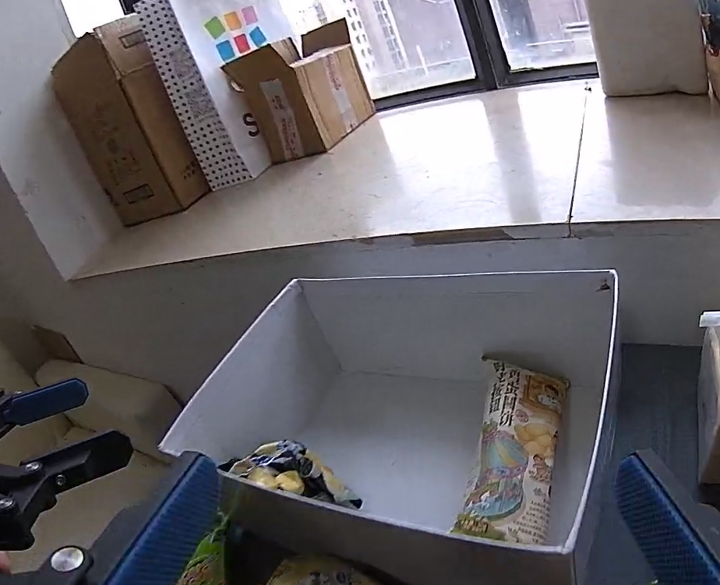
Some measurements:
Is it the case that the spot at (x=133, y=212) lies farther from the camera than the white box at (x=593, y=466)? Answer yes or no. Yes.
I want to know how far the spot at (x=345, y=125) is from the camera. Roughly 83.8 centimetres.
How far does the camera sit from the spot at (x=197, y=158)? The depth is 83.5 centimetres.
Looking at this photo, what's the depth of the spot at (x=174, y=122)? Maybe 79.4 centimetres.
